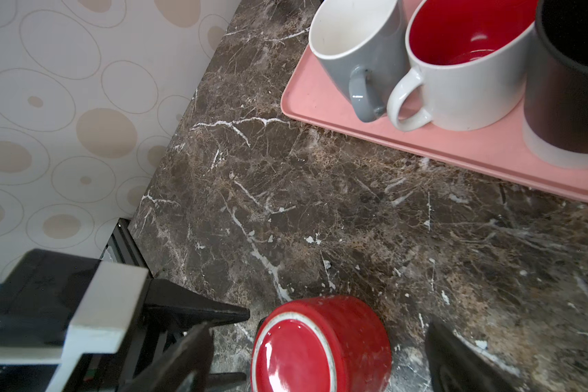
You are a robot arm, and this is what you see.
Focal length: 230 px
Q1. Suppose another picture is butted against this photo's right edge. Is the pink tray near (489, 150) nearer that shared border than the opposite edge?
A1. yes

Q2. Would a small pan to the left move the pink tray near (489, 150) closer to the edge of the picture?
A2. yes

